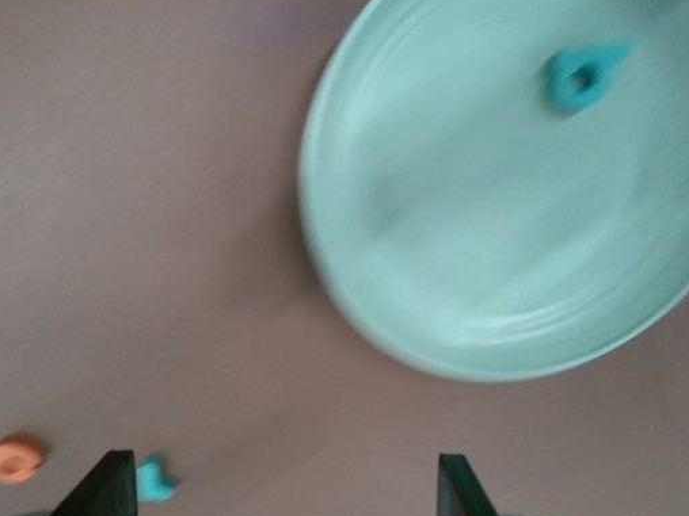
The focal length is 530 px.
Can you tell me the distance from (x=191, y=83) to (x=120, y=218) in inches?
2.74

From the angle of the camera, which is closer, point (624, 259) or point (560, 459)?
point (624, 259)

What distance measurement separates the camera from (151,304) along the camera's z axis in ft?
0.832

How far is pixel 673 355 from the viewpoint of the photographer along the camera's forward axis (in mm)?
297

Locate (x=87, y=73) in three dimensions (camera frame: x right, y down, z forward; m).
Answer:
(-0.106, -0.076, 0.215)

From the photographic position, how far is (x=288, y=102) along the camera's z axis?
0.227 metres

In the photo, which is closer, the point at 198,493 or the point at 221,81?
the point at 221,81

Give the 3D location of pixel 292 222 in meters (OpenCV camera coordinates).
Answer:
(-0.025, -0.016, 0.246)

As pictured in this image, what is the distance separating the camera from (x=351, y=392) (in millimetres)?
284

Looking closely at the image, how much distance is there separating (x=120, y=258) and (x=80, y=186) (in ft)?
0.120

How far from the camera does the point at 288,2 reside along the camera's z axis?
21.3cm

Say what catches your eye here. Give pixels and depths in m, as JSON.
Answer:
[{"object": "green plate", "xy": [431, 316], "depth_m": 0.262}]

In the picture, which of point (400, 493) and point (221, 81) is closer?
point (221, 81)

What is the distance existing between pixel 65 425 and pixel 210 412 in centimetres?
7.8

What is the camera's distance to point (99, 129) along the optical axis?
0.223 m

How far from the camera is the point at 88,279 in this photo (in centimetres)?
24.6

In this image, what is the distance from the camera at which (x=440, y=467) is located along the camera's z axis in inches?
5.63

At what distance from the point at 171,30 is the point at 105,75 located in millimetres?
34
